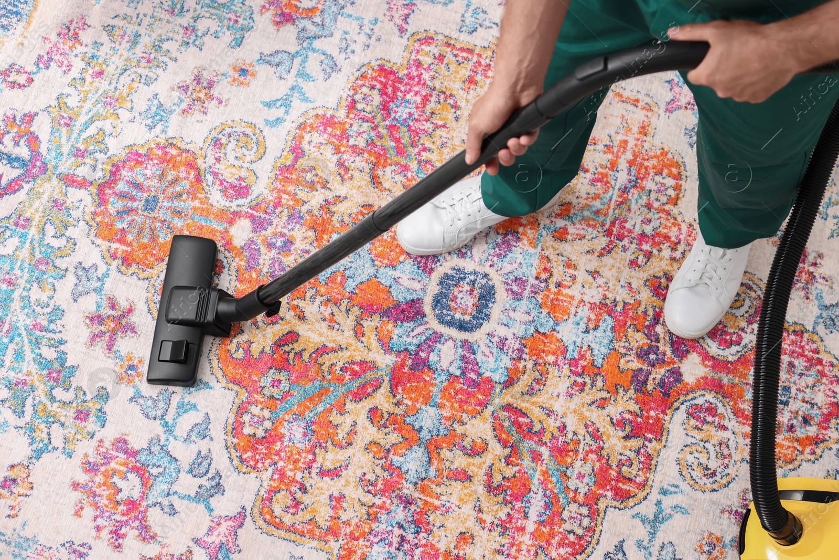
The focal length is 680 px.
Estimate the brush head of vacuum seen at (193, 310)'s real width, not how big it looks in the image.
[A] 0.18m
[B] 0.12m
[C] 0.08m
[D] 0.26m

D

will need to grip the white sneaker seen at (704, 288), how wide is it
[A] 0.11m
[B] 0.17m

A

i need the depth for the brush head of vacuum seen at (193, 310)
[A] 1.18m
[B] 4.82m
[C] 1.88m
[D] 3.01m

A

